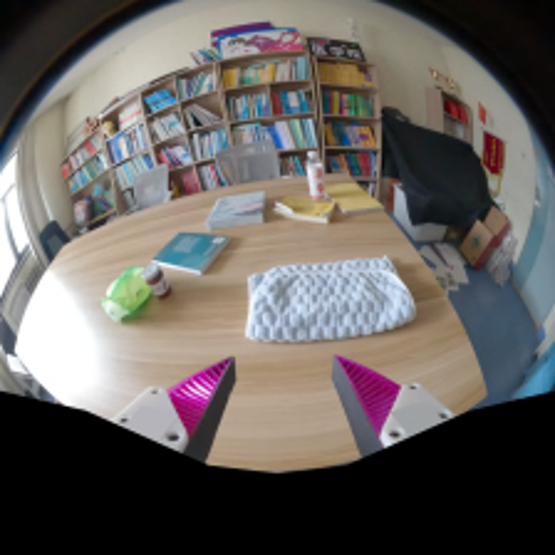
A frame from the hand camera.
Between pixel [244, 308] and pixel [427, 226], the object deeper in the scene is pixel [427, 226].
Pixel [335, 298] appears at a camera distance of 0.44 meters.
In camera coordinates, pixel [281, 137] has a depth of 1.69 meters.
